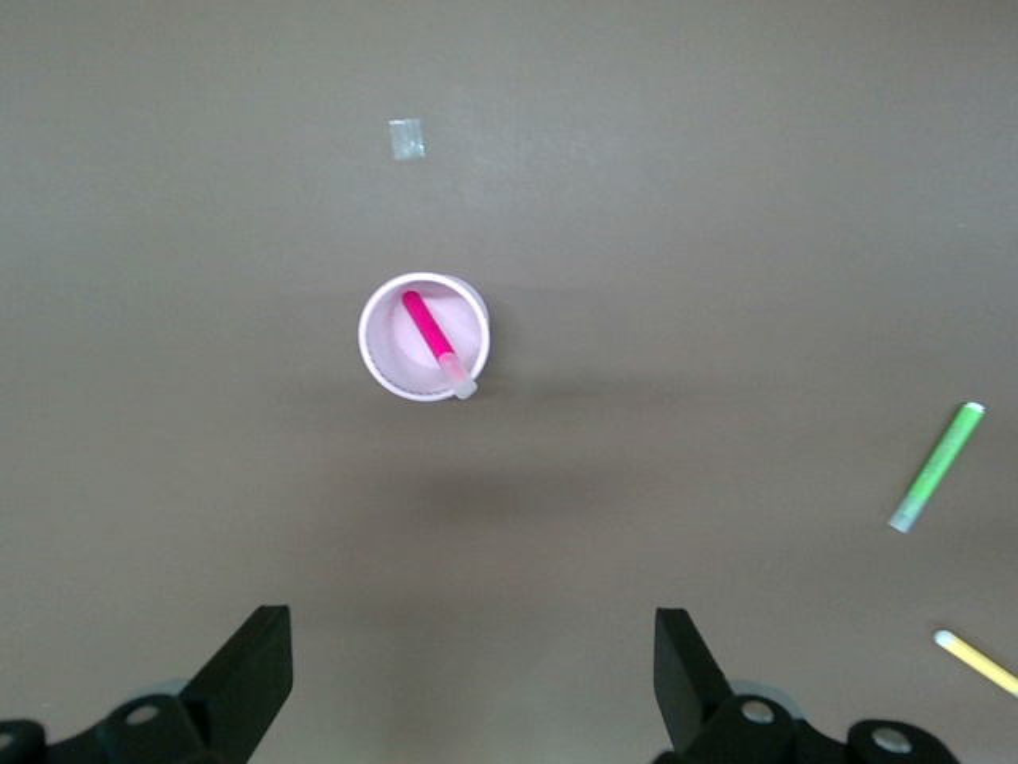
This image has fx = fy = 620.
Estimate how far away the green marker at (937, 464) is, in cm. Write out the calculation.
True size ≈ 13.2 cm
Edge pixels: (896, 529), (977, 403)
Size in the image = sqrt((977 - 896)^2 + (529 - 403)^2) = 150 px
Distance from the camera = focal length * true size / size in the image = 620 * 13.2 / 150 = 54.6 cm
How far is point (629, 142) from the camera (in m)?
0.496
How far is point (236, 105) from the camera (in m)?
0.485
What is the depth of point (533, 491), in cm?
55.7
